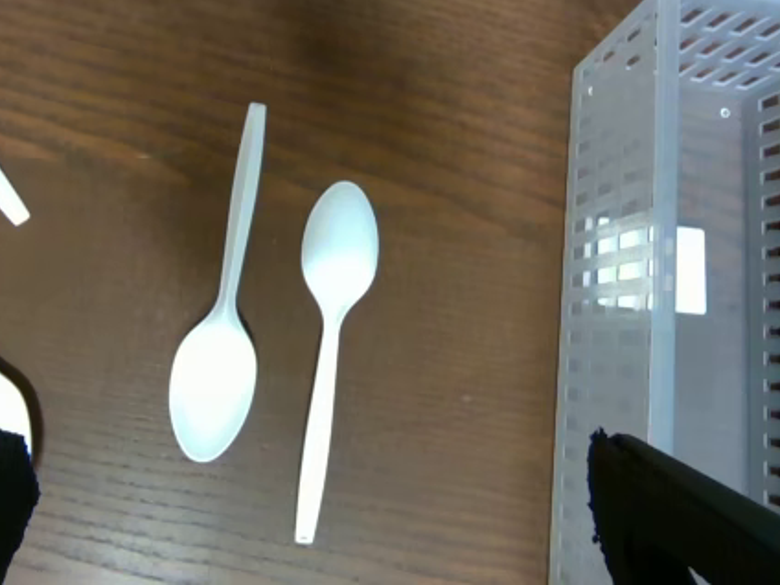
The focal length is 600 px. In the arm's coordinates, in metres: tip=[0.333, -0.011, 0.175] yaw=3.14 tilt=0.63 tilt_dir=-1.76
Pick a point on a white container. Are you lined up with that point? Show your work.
White container: at (723, 363)
Going straight down, the gripper lands at: (246, 391)
Offset right in the image ≈ 0.247 m
Offset up in the image ≈ 0.013 m
Image right, in the arm's axes = (cos(yaw), sin(yaw)) = (cos(3.14), sin(3.14)) = (-1.000, 0.002)
Image up, in the arm's axes = (-sin(yaw), cos(yaw)) = (-0.002, -1.000)
Move = offset right × image right + offset up × image up = 0.247 × (-1.000, 0.002) + 0.013 × (-0.002, -1.000) = (-0.247, -0.013) m
Goal = tip + move = (0.333, -0.011) + (-0.247, -0.013) = (0.086, -0.024) m
Distance to move = √((-0.247)² + (-0.013)²) = 0.247 m
Lined up (within 0.02 m)? 0.247 ≥ 0.02, so no
